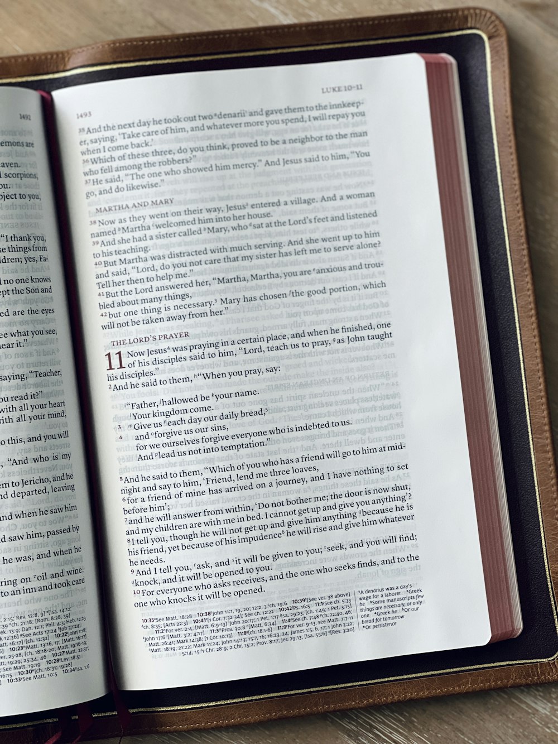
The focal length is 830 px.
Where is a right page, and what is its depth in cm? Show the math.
Position in the image: (272, 368)
Edges: (236, 73), (308, 667)
Span in the image = √((308 - 236)² + (667 - 73)²) = 598 px
Real span ≈ 20.5 cm
Depth = focal length · real span / span in the image = 830 · 20.5 / 598 = 28.5 cm
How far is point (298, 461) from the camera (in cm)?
28.3
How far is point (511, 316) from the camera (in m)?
0.294
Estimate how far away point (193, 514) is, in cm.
27.8
